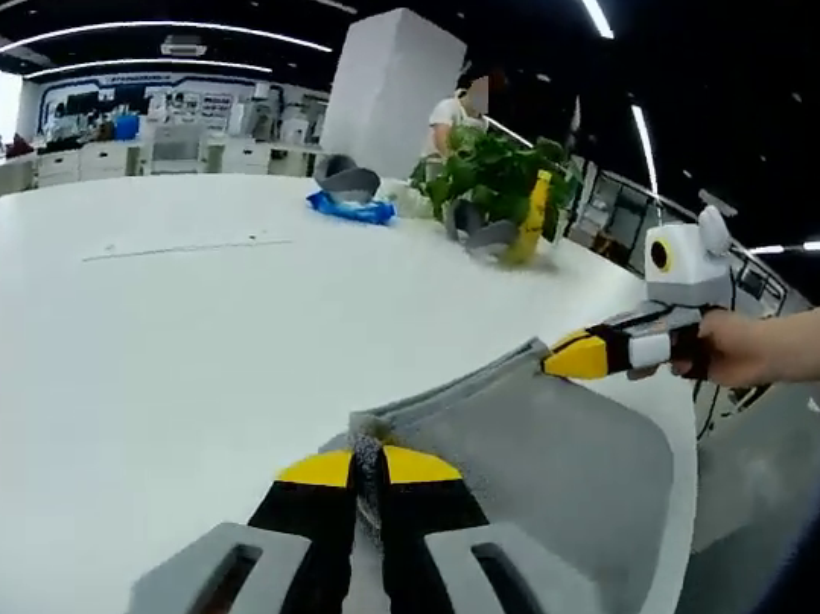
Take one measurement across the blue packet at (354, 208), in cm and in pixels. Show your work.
Actual size ≈ 18.0 cm
Edge pixels: (307, 200), (394, 215)
Apparent size = √((394 − 307)² + (215 − 200)²) = 88 px
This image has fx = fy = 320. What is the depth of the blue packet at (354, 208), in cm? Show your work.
Distance from the camera = focal length × actual size / apparent size = 320 × 18.0 / 88 = 65.5 cm
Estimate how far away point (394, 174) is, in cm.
328.6
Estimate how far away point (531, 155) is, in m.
0.578
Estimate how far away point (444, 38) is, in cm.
274.1
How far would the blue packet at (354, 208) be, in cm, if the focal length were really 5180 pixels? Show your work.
Distance from the camera = focal length × actual size / apparent size = 5180 × 18.0 / 88 = 1059.5 cm
